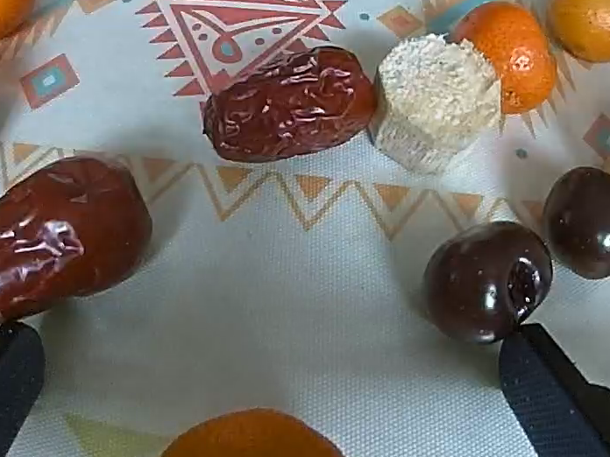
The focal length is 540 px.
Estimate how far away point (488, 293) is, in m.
0.10
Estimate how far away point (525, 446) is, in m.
0.10
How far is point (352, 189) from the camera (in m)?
0.14
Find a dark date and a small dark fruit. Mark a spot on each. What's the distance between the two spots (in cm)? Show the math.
Dark date: at (302, 104), depth ≈ 12.4 cm
Small dark fruit: at (492, 274), depth ≈ 9.6 cm
Difference across the image ≈ 5.0 cm
Depth difference = 12.4 - 9.6 = 2.8 cm
Total distance = √(difference across the image² + depth difference²) = √(5.0² + 2.8²) = 5.7 cm
